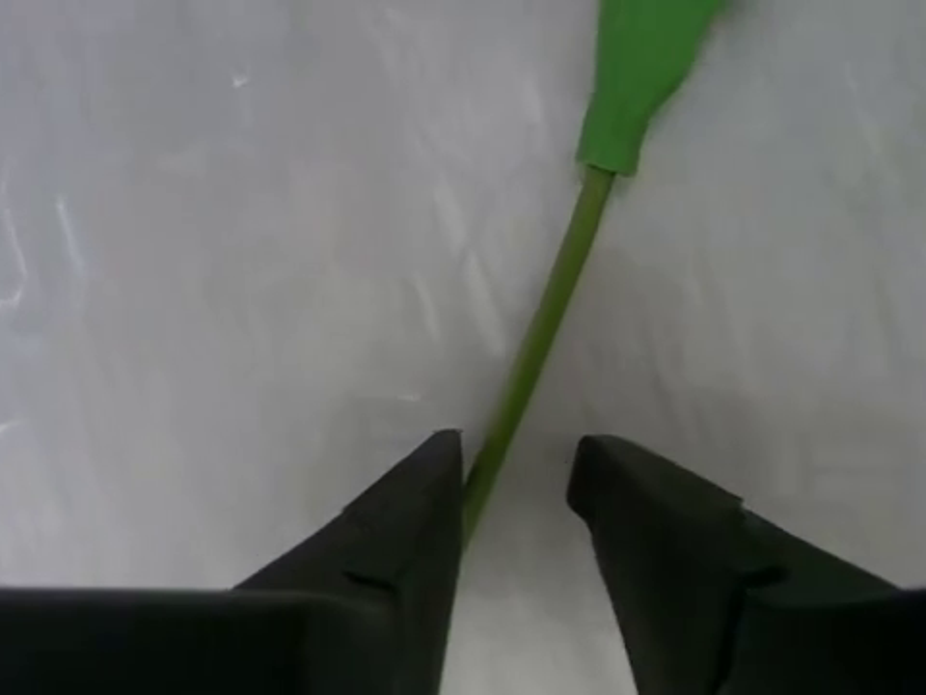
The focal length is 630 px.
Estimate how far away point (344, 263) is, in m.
0.09
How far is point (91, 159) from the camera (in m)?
0.09
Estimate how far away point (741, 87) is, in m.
0.08
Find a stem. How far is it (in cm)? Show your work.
Location: (597, 184)
Endpoints: (463, 534), (603, 170)
Span in the image = √((603 - 463)² + (534 - 170)²) = 390 px
Actual span ≈ 5.4 cm
Distance = focal length · actual span / span in the image = 630 · 5.4 / 390 = 8.7 cm
